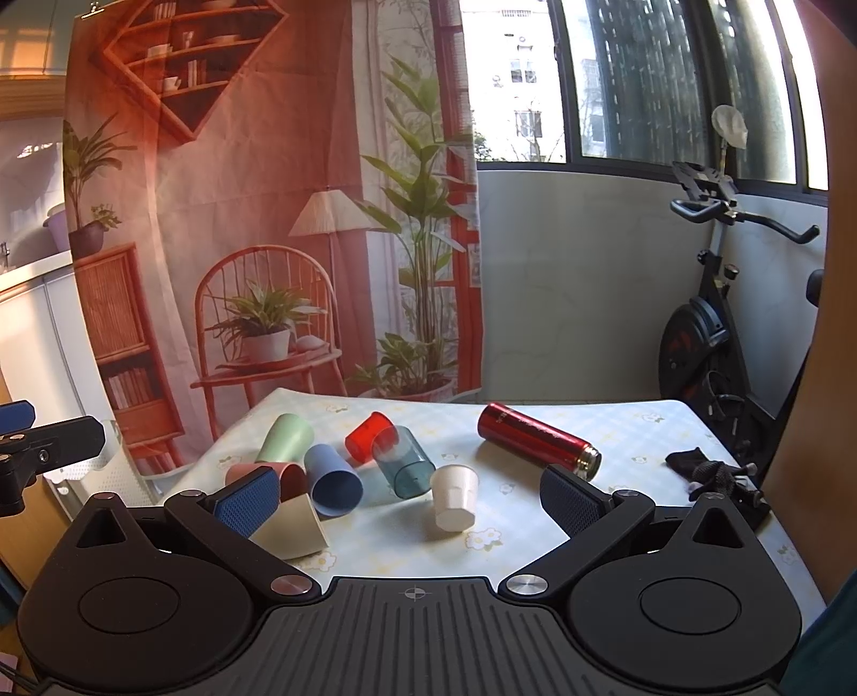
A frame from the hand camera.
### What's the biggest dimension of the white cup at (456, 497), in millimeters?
Looks like 85 millimeters.

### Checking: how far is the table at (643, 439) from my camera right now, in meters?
It's roughly 0.587 meters from the lens.

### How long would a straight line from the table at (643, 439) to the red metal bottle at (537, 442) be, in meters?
approx 0.214 meters

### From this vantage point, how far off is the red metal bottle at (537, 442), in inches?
21.6 inches from the camera.

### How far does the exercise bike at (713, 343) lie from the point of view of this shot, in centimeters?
Looks like 98.8 centimeters.

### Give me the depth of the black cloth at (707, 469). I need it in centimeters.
I'd estimate 44.6 centimeters.

